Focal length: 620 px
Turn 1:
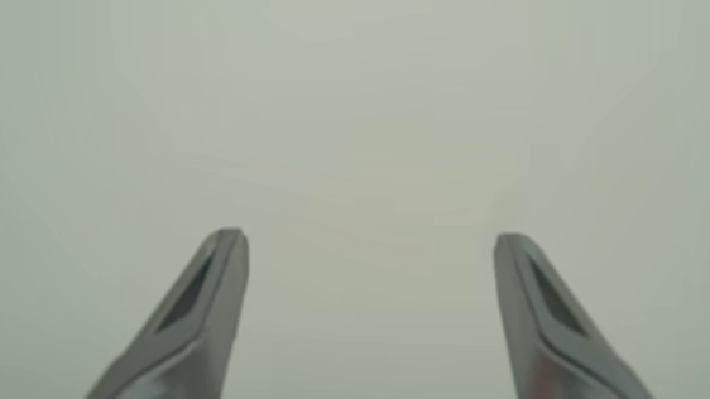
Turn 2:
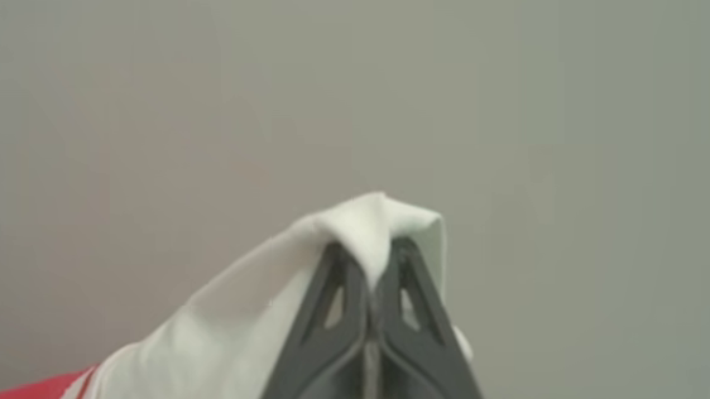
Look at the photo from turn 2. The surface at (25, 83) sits 32.9 centimetres from the camera.
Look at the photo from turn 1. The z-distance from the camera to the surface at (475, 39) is 60.4 centimetres.
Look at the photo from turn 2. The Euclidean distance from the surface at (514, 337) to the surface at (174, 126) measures 20.9 centimetres.
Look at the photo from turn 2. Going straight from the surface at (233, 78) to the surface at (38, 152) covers 12.0 centimetres.
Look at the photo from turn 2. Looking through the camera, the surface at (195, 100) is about 31.6 centimetres away.
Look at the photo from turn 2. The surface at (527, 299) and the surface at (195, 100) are 19.7 centimetres apart.
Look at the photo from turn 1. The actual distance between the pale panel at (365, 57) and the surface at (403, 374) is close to 34.6 centimetres.
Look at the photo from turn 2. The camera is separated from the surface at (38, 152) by 33.6 centimetres.
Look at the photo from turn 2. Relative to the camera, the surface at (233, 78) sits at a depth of 31.0 centimetres.
